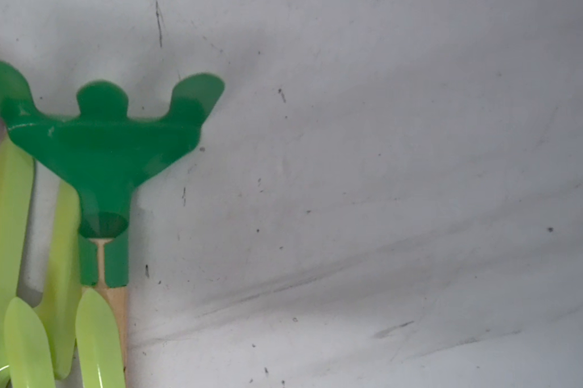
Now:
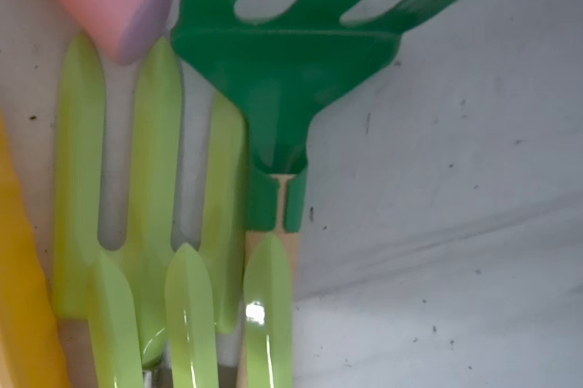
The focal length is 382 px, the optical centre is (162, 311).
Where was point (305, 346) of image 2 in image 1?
[154, 387]
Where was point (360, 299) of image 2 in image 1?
[198, 345]
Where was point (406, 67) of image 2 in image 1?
[210, 151]
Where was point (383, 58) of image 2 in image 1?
[187, 145]
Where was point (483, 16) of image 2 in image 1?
[265, 114]
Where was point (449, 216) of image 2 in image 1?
[263, 272]
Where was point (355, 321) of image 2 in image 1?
[196, 364]
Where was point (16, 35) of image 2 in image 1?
out of view
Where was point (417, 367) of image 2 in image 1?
out of view
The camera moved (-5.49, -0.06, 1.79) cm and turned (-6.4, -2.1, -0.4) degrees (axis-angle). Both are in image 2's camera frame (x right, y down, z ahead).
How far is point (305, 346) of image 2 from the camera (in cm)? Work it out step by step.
Same point in image 1: (154, 387)
Lens distortion: small
With the camera's turn undone = (154, 387) rotated by (6.4, 2.1, 0.4) degrees = (168, 343)
Shift in x = 168 - 305 = -137 px
Pixels from centre = 168 - 162 = 6 px
Depth = (focal length * move right - pixels from centre * move ahead) / shift = (382 * (-5.49) - 6 * 1.79) / (-137) = (-2097.18 - 10.74) / (-137) = -2107.92 / (-137) = 15.4 cm
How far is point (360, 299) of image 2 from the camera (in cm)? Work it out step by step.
Same point in image 1: (198, 345)
Lens distortion: small
With the camera's turn undone = (198, 345) rotated by (6.4, 2.1, 0.4) degrees = (212, 303)
Shift in x = 212 - 360 = -148 px
Pixels from centre = 212 - 162 = 50 px
Depth = (focal length * move right - pixels from centre * move ahead) / shift = (382 * (-5.49) - 50 * 1.79) / (-148) = (-2097.18 - 89.5) / (-148) = -2186.68 / (-148) = 14.8 cm
